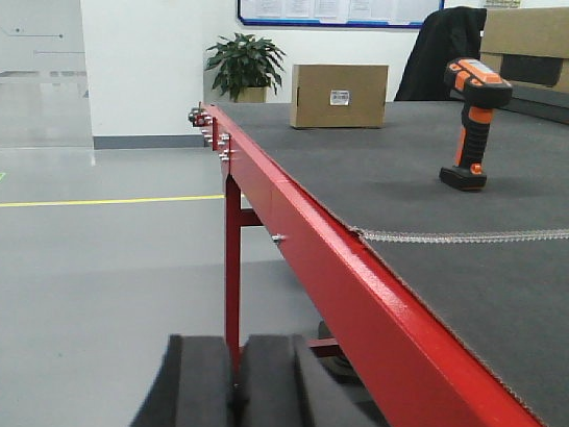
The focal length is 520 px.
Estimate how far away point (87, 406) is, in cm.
141.7
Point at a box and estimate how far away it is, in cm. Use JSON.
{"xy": [331, 94], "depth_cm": 103.0}
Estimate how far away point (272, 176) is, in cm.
85.0
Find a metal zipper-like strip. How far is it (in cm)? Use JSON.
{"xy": [508, 236], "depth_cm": 61.4}
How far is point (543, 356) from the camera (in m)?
0.377
